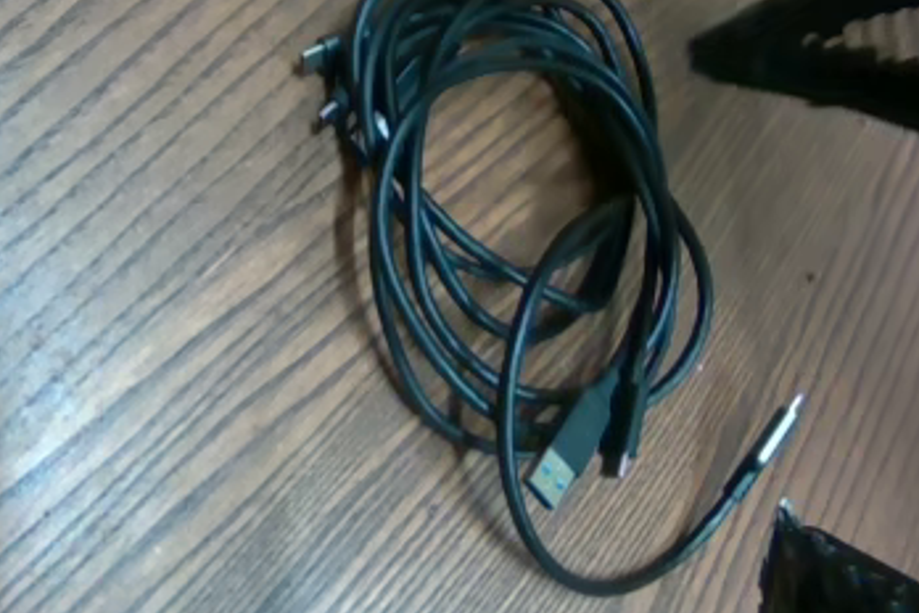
Query: Please say if the USB plug @ (561, 474) is on the left or right of the tool.
Result: right
Query: With 7.7 centimeters more along my pointing direction, would I still be short of the USB plug @ (561, 474)? Return a boolean.
Result: true
